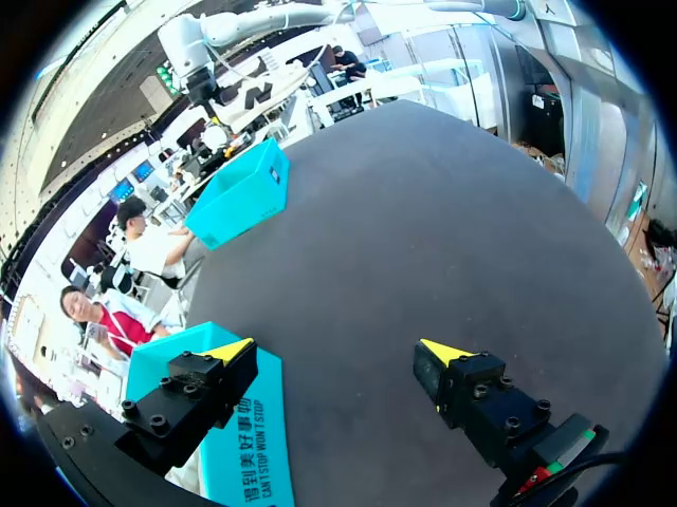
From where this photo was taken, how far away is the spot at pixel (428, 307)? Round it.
The spot at pixel (428, 307) sits about 28 cm away.

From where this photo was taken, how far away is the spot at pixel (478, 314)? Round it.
The spot at pixel (478, 314) sits about 24 cm away.

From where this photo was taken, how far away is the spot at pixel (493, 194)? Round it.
The spot at pixel (493, 194) sits about 34 cm away.

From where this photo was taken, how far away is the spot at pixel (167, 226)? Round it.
The spot at pixel (167, 226) sits about 333 cm away.

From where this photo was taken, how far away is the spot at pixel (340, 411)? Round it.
The spot at pixel (340, 411) sits about 24 cm away.

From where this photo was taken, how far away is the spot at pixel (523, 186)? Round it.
The spot at pixel (523, 186) sits about 31 cm away.

